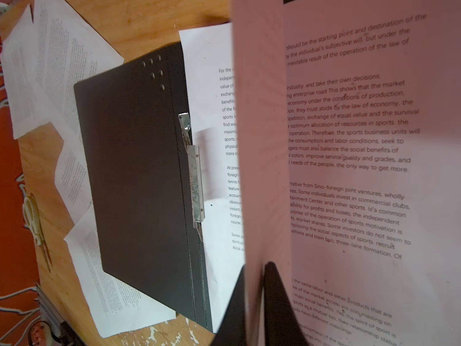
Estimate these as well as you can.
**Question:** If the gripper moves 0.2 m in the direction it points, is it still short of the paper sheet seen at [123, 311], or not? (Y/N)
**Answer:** N.

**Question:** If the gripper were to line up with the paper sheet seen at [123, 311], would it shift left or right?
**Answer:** Left.

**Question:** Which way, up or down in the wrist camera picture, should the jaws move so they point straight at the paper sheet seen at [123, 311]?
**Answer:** Down.

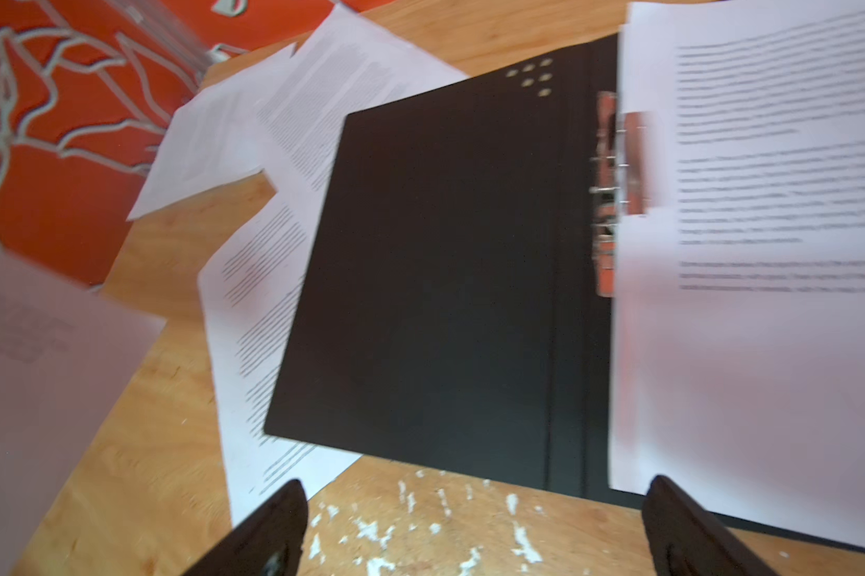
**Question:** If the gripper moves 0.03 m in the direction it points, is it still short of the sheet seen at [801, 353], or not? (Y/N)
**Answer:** Y.

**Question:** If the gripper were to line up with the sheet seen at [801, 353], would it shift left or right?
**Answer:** Right.

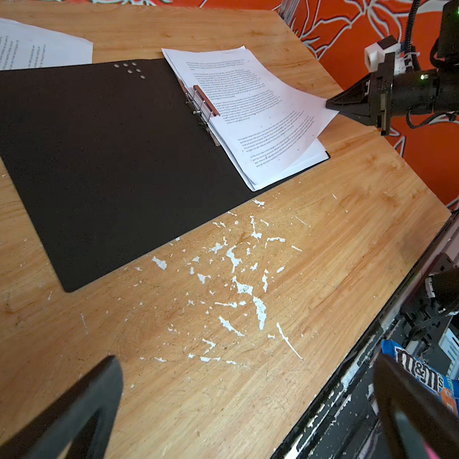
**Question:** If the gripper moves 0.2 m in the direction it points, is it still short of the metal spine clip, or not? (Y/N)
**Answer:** Y.

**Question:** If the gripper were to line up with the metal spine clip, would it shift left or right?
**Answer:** Left.

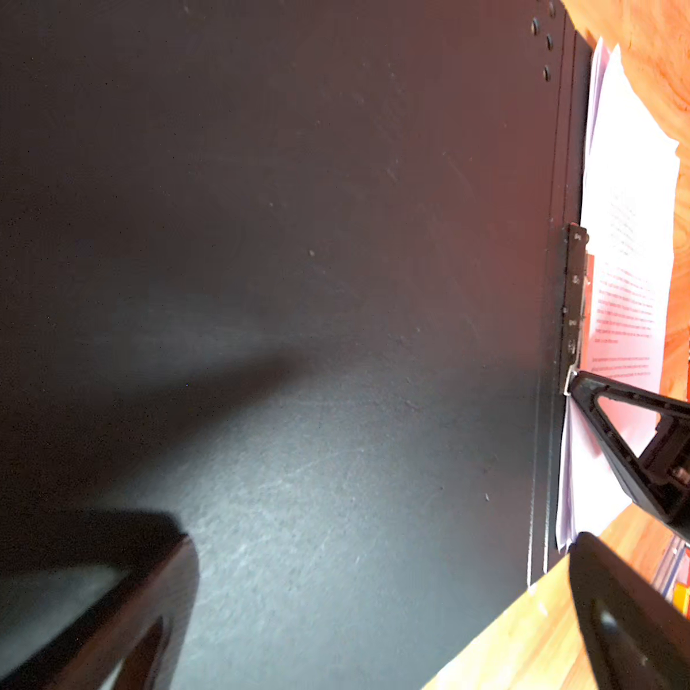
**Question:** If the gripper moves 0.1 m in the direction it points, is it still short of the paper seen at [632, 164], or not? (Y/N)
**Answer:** Y.

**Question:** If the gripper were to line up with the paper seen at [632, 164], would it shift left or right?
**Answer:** Right.

